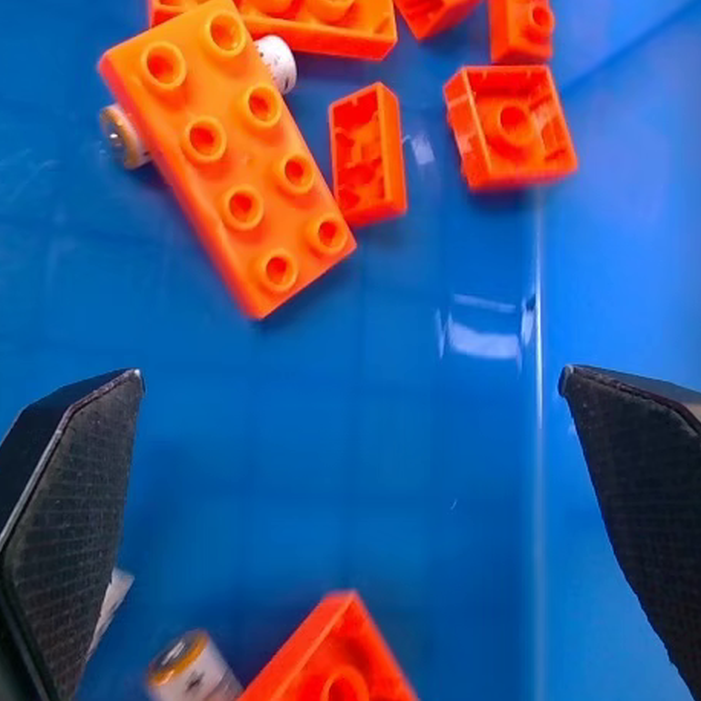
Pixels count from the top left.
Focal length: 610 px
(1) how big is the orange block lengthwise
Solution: 6.3 cm
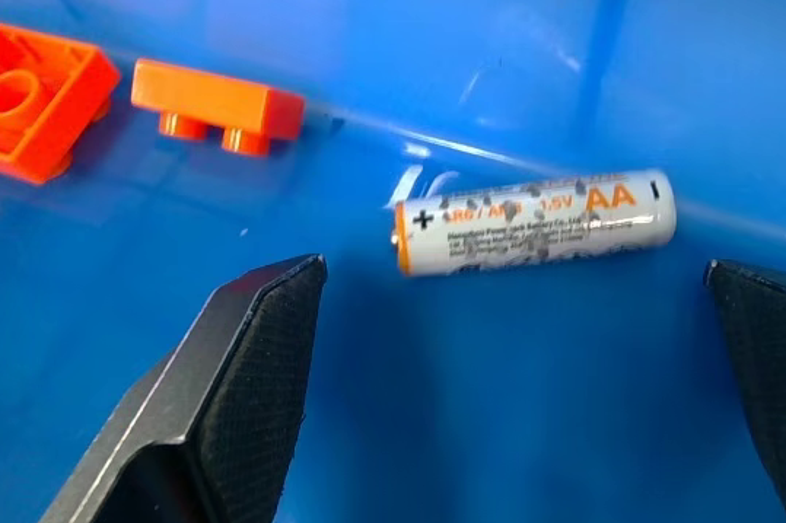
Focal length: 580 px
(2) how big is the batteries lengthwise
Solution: 4.8 cm
